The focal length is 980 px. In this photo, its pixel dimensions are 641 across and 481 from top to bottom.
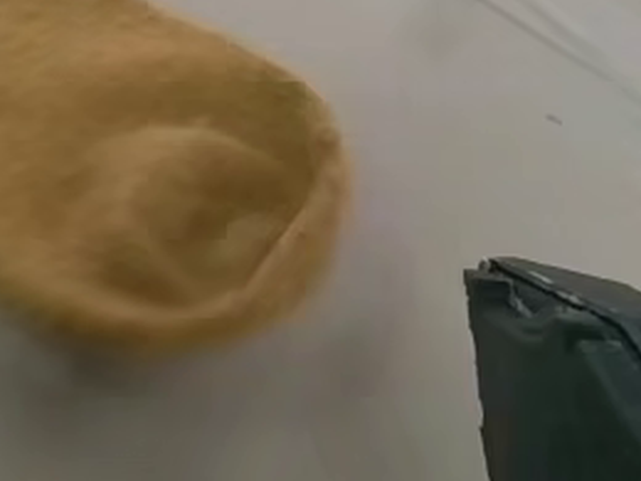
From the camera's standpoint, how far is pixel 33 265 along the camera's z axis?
14.0cm

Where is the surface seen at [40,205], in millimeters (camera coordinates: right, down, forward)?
(-44, -5, 148)

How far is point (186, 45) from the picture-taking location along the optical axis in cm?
17.5

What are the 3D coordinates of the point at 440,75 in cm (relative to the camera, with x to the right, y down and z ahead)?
(2.5, -3.6, 21.9)

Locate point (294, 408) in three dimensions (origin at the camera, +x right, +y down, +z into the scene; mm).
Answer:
(-4, 23, 139)

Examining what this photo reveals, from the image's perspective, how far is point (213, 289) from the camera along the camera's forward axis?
14.1 centimetres

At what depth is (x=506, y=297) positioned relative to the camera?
9.7 centimetres

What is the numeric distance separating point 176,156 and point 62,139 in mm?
21

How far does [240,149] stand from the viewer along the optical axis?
0.16m

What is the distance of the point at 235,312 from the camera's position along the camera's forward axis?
0.14 metres

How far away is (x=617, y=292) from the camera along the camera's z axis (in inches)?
3.52

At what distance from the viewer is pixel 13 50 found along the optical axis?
0.557 ft

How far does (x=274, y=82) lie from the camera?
17.1 centimetres
